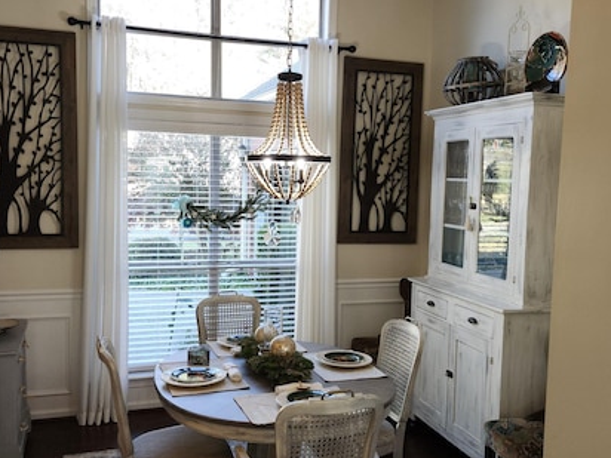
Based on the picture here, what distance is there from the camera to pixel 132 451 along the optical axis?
2895 millimetres

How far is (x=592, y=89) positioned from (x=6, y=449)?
11.7ft

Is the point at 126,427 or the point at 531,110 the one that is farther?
the point at 531,110

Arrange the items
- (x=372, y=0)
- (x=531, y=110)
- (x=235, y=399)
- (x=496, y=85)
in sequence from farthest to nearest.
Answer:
(x=372, y=0), (x=496, y=85), (x=531, y=110), (x=235, y=399)

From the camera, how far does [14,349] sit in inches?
139

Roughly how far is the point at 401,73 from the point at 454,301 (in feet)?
6.79

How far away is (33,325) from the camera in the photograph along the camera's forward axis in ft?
14.7

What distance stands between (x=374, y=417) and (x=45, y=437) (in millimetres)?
2814

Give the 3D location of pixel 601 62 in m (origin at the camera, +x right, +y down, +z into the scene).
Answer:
(0.50, -0.28, 1.07)

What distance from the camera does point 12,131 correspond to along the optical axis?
14.3 feet

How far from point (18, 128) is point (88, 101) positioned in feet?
1.60

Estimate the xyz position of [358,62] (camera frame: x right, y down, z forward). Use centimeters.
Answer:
(41, -130, 501)

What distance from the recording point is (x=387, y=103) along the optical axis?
201 inches

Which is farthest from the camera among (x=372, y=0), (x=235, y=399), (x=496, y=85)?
(x=372, y=0)

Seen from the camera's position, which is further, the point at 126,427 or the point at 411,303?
the point at 411,303

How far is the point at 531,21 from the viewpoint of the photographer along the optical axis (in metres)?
3.99

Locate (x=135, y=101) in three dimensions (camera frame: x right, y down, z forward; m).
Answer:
(-1.20, -0.90, 4.58)

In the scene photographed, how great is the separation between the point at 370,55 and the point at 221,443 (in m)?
3.26

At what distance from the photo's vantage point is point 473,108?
3.91 metres

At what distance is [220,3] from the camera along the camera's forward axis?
4.83m

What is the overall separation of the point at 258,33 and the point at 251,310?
216cm

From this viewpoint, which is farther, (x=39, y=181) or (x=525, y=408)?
(x=39, y=181)

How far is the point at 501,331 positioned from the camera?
3.50 metres
